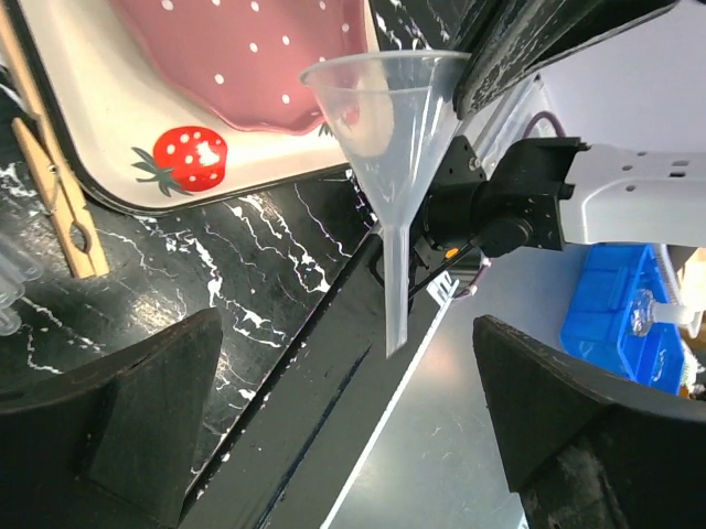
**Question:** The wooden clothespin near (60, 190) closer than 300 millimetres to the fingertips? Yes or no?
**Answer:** Yes.

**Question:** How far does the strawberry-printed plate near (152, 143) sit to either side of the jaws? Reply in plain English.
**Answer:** 127 millimetres to the left to line up with the strawberry-printed plate near (152, 143).

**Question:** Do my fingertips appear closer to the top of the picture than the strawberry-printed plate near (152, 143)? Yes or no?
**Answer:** No.

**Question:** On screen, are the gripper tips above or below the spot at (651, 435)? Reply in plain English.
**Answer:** In the picture, the gripper tips are above the spot at (651, 435).

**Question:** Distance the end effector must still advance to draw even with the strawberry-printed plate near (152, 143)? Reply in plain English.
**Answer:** Approximately 152 millimetres.

